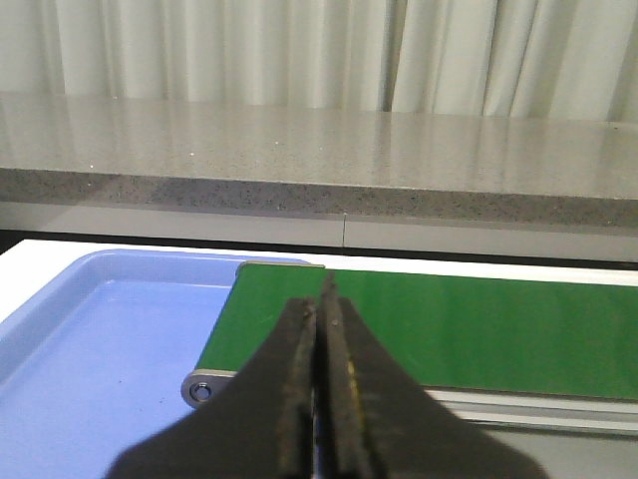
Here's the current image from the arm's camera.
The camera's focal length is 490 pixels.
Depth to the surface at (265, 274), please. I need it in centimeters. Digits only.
43.0
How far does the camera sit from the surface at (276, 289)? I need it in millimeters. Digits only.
408
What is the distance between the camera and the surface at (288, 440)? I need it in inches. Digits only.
2.5
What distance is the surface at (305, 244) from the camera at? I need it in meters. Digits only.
0.645
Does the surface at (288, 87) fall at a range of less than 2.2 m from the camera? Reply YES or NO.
YES
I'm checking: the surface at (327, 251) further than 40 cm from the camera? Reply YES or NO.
YES
